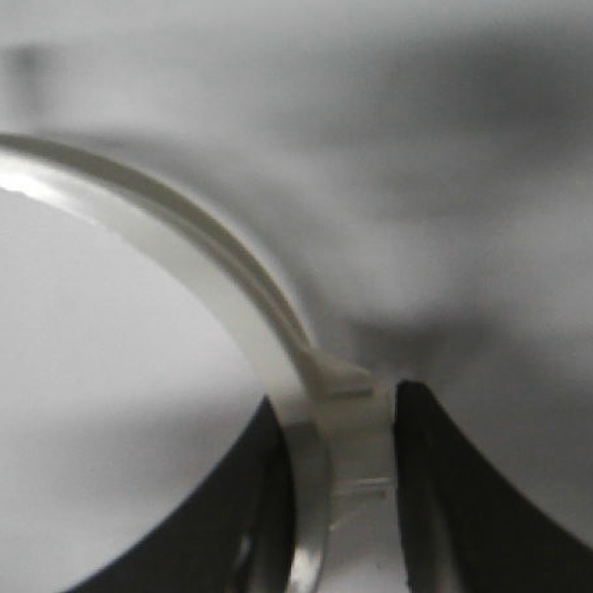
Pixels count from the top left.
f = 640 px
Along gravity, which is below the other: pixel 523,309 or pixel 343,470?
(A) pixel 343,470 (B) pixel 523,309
(B) pixel 523,309
